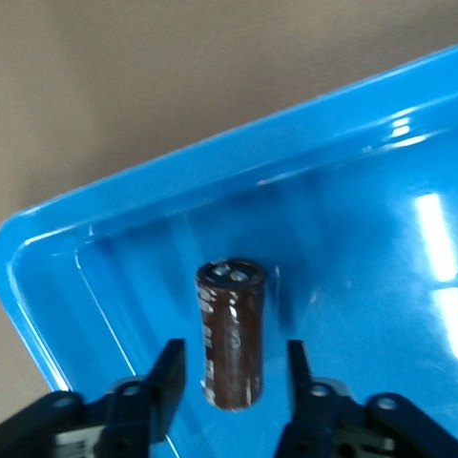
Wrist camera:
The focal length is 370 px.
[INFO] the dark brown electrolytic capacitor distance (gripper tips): 2.5 cm
